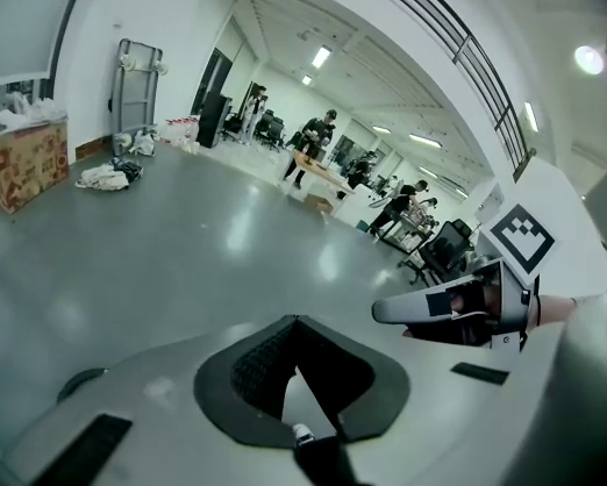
Seen from the camera, point (186, 258) lies at a depth of 0.89 metres.
Seen from the camera, point (412, 226) lies at a depth of 2.72 metres.
Seen from the camera, point (271, 79) lies at a depth of 4.39 metres.
